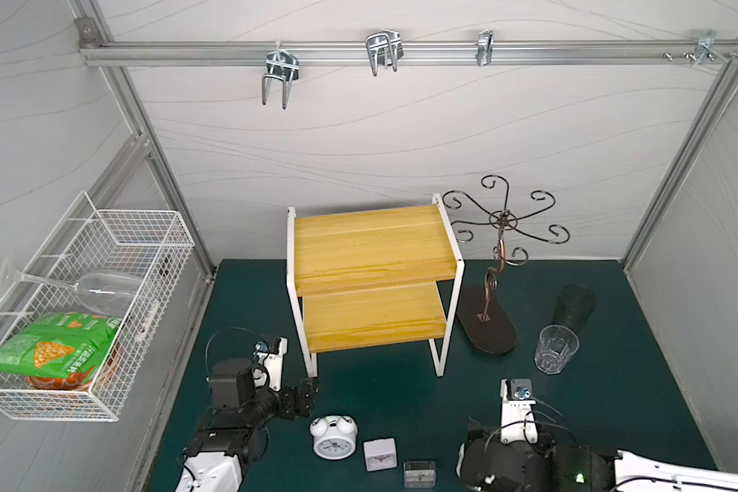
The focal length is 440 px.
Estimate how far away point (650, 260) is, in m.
1.21
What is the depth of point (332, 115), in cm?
93.6
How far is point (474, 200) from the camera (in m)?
0.90
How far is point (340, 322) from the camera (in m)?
0.91
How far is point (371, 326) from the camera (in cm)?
89.6
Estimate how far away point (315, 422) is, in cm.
82.8
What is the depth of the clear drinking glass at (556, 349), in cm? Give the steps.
True size ~ 11.3 cm
Edges: (552, 373), (561, 325)
Size in pixels = sqrt((561 - 552)**2 + (373 - 325)**2) = 49 px
Distance = focal length * true size / size in pixels = 440 * 11.3 / 49 = 101.5 cm
